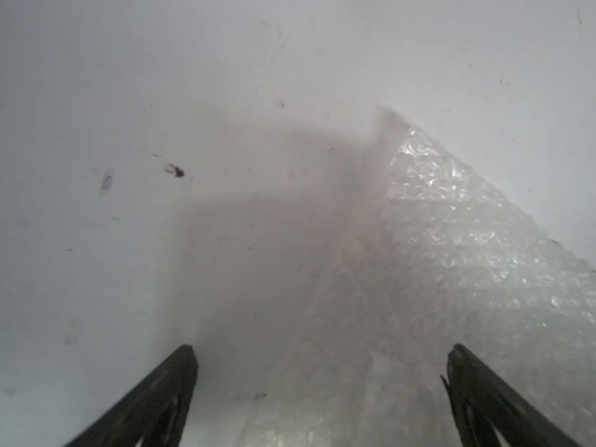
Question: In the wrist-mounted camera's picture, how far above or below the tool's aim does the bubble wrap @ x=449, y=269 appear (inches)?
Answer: up 0.4 in

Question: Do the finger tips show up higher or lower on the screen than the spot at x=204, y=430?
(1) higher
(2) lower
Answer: (1)

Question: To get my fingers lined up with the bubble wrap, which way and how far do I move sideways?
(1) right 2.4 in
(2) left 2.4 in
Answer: (1)

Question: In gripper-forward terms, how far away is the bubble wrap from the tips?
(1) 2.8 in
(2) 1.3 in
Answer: (2)

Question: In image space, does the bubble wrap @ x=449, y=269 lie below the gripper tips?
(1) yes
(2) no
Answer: (2)

